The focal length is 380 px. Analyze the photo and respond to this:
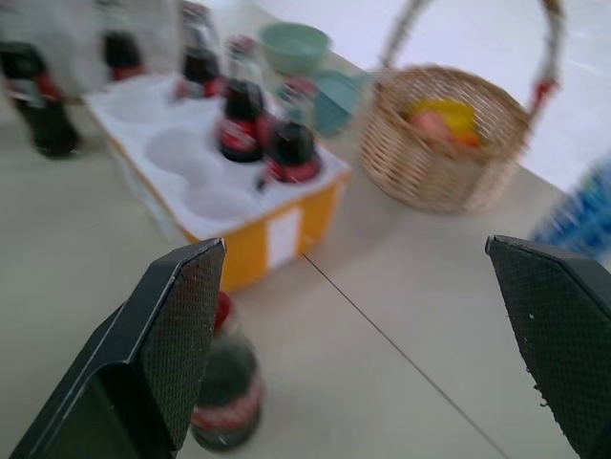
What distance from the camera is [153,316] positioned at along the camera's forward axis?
6.2 cm

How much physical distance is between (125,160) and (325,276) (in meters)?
0.236

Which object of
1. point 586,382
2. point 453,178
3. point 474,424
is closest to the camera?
point 586,382

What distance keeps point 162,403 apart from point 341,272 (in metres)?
0.356

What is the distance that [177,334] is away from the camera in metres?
0.069

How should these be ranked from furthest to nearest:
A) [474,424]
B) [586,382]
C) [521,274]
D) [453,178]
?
[453,178], [474,424], [521,274], [586,382]

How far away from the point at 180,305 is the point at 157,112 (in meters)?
0.393

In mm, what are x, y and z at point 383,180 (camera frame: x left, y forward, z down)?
(-106, 485, -63)

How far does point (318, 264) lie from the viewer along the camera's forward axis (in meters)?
0.413

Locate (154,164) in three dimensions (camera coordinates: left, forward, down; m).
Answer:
(0.139, 0.355, -0.061)

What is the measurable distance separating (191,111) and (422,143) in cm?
25.6

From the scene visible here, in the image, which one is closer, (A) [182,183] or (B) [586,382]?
(B) [586,382]

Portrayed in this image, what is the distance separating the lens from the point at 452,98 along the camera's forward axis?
54.7 cm

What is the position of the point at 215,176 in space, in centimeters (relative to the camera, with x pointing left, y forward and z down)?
(8.0, 35.0, -4.9)

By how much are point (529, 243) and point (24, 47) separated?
0.518m

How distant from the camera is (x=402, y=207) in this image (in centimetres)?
48.9

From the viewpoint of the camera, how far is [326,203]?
0.375 m

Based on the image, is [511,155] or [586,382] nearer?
[586,382]

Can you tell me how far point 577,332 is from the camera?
0.068 metres

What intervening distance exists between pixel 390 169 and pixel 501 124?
0.169 metres

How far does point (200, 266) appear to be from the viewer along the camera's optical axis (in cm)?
8.5

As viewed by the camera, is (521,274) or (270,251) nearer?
(521,274)

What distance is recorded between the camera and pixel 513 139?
1.501ft
